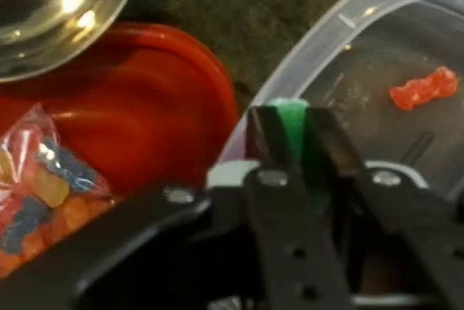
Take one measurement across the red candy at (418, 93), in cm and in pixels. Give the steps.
Real span ≈ 3.0 cm
Edge pixels: (393, 104), (457, 76)
Span in pixels = √((457 − 393)² + (104 − 76)²) = 70 px
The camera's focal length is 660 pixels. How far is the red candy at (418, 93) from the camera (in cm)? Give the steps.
Depth = focal length × real span ÷ span in pixels = 660 × 3.0 ÷ 70 = 28.3 cm
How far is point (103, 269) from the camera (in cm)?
10.0
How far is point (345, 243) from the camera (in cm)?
13.3
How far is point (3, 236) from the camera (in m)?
0.286
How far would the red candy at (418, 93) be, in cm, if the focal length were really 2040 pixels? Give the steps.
Depth = focal length × real span ÷ span in pixels = 2040 × 3.0 ÷ 70 = 87.4 cm
